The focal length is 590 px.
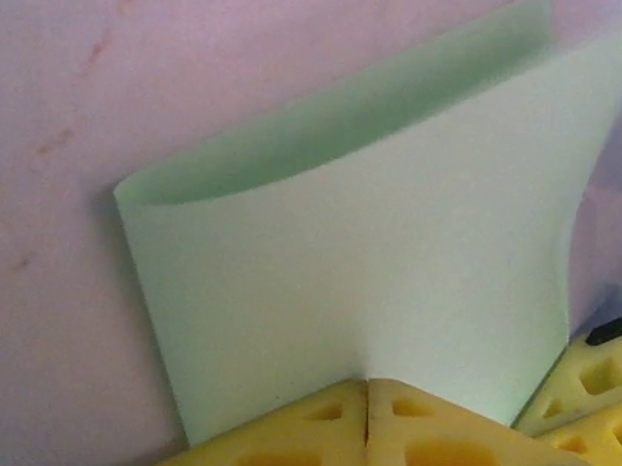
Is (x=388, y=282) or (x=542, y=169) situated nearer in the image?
(x=388, y=282)

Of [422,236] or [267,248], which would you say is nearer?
[267,248]

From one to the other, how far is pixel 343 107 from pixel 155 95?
0.028 m

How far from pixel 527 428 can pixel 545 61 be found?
0.271 feet

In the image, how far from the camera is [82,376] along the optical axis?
6.5 centimetres

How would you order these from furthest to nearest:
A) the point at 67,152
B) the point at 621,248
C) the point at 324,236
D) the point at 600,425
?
the point at 621,248, the point at 600,425, the point at 324,236, the point at 67,152

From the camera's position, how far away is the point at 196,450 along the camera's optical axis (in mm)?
73

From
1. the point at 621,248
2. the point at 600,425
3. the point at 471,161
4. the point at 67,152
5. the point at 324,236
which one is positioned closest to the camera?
the point at 67,152

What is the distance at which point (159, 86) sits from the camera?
0.062m

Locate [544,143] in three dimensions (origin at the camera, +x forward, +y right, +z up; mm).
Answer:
(120, 50, 19)

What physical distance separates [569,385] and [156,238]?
0.114 metres

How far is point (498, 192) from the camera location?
0.366ft

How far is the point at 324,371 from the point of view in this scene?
88 millimetres

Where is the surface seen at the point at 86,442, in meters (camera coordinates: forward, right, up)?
(0.067, -0.024, -0.023)

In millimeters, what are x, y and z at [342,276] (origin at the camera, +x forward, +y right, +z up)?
(87, 5, -6)

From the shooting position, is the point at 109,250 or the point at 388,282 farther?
the point at 388,282

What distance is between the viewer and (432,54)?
9.1 cm

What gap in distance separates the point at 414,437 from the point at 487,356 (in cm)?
5.5

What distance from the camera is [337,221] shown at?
8.3 centimetres

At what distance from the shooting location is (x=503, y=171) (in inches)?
4.37

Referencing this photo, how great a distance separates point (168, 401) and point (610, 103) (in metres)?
0.127

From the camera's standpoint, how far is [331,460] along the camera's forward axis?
0.069 m

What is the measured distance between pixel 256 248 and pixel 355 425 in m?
0.026
